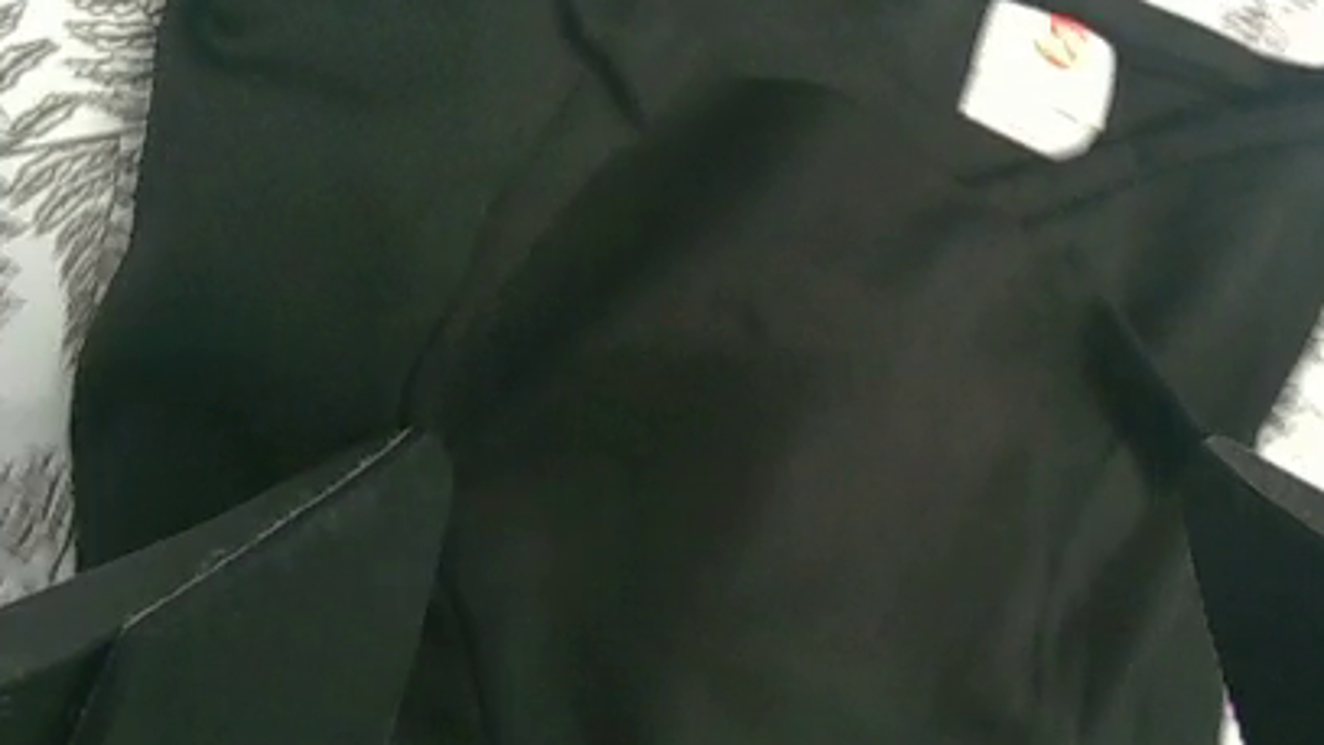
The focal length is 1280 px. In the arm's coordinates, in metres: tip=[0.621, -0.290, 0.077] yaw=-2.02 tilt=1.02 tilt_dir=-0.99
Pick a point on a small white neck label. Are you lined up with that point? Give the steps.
Small white neck label: pixel (1042, 79)
Where the gripper would land if lowered vertically: (601, 419)
Error right in the image ≈ 0.094 m
Error up in the image ≈ 0.056 m
Image right, in the arm's axes = (cos(yaw), sin(yaw)) = (cos(-2.02), sin(-2.02)) = (-0.434, -0.901)
Image up, in the arm's axes = (-sin(yaw), cos(yaw)) = (0.901, -0.434)
Move = error right × image right + error up × image up = 0.094 × (-0.434, -0.901) + 0.056 × (0.901, -0.434) = (0.010, -0.109) m
Target = tip + move = (0.621, -0.290) + (0.010, -0.109) = (0.631, -0.399) m
Length of the move = √(0.010² + (-0.109)²) = 0.109 m
Lined up (within 0.02 m)? 0.109 ≥ 0.02, so no
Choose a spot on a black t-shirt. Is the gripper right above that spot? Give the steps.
Black t-shirt: pixel (564, 154)
Where the gripper would land if lowered vertically: (601, 419)
Error right in the image ≈ -0.005 m
Error up in the image ≈ 0.039 m
Image right, in the arm's axes = (cos(yaw), sin(yaw)) = (cos(-2.02), sin(-2.02)) = (-0.434, -0.901)
Image up, in the arm's axes = (-sin(yaw), cos(yaw)) = (0.901, -0.434)
Move = error right × image right + error up × image up = -0.005 × (-0.434, -0.901) + 0.039 × (0.901, -0.434) = (0.037, -0.012) m
Target = tip + move = (0.621, -0.290) + (0.037, -0.012) = (0.658, -0.302) m
Length of the move = √(0.037² + (-0.012)²) = 0.039 m
Lined up (within 0.02 m)? 0.039 ≥ 0.02, so no
